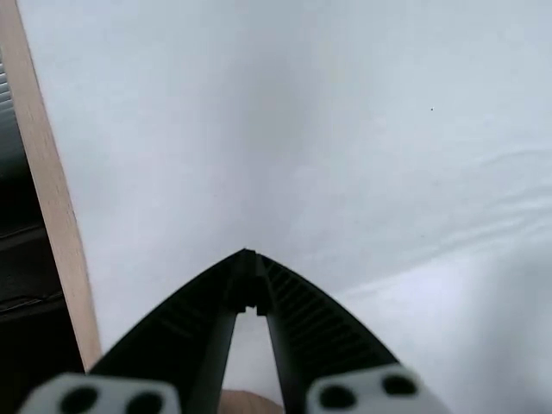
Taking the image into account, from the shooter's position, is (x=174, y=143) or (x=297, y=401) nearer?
(x=297, y=401)

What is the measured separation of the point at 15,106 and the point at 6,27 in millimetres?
49

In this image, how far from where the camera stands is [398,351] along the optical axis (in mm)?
214

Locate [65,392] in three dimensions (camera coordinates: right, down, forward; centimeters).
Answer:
(-3.9, 3.4, 7.1)

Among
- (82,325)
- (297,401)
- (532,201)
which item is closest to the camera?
(297,401)

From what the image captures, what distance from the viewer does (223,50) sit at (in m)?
0.23

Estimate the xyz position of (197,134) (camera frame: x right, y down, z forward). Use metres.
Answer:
(-0.046, -0.041, 0.223)

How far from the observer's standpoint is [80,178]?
0.706ft

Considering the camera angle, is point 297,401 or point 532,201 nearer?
point 297,401

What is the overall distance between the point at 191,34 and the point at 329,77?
86 millimetres

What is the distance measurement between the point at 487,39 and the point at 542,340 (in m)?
0.18

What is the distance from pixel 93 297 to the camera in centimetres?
20.7

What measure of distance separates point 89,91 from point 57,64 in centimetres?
2.5

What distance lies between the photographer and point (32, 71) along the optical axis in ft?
0.73

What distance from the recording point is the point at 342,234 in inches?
8.71

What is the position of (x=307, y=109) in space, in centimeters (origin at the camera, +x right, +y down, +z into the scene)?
(1.8, -5.8, 23.0)

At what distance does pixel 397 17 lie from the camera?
243 mm

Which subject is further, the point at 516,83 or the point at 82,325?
the point at 516,83

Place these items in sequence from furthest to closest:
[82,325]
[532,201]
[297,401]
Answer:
[532,201]
[82,325]
[297,401]

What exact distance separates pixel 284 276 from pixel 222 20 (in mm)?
178

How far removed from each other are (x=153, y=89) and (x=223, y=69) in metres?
0.04

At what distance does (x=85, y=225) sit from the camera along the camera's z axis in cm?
21.2

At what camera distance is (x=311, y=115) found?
23.0 centimetres
